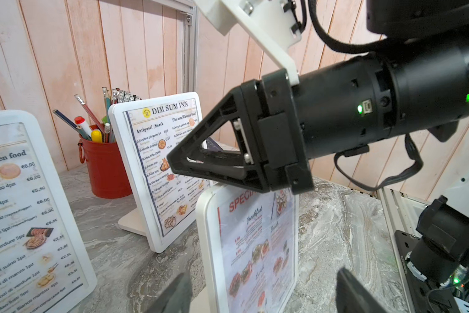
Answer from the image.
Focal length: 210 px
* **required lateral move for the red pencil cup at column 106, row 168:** left
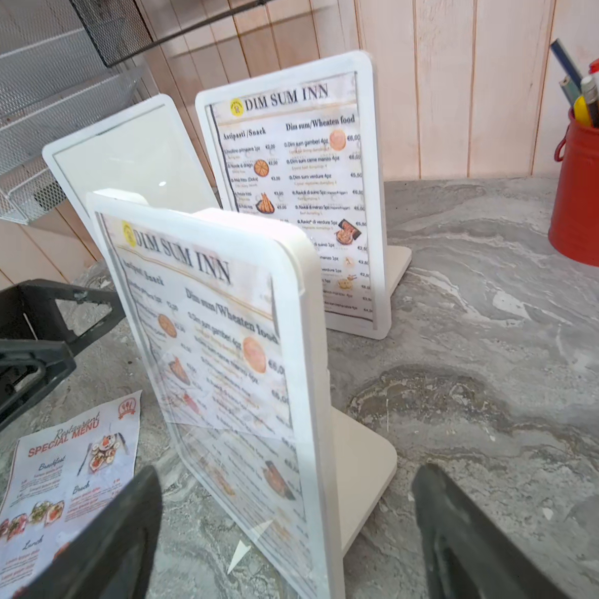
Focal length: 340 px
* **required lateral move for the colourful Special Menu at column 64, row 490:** left
